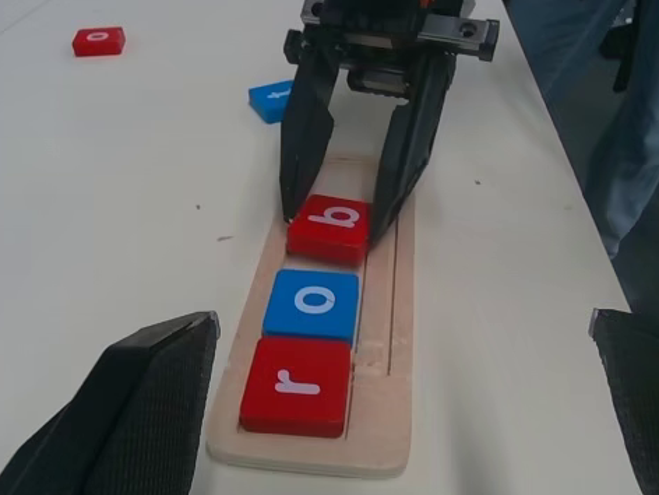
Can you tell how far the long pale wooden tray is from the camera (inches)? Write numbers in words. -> Six inches.
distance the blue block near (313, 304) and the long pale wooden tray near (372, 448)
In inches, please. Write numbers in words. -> Two inches.
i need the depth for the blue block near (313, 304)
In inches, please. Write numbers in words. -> Eight inches.
